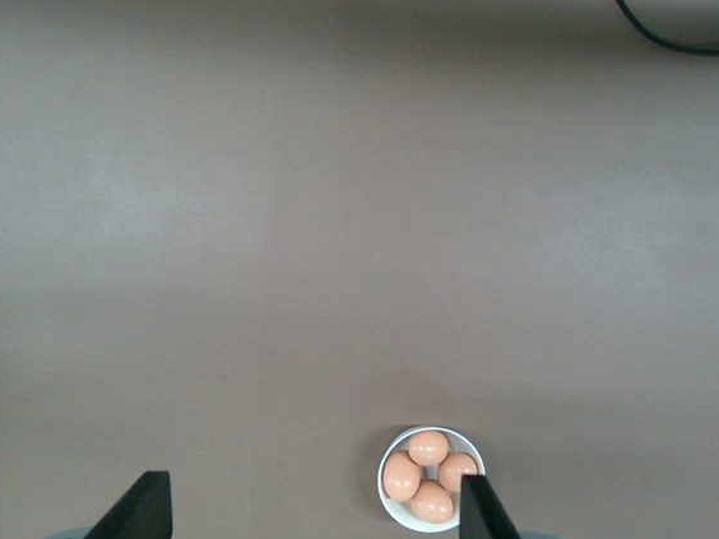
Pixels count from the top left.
**How far should the jaws open to grab the brown egg at pixel [432, 506], in meters?**
0.042

**What is the distance between the brown egg at pixel [432, 506] and the bowl at pixel [458, 444], measured point to point, in meters?**
0.077

**Estimate the distance between the camera and the bowl. Report lengths in meters.**
0.562

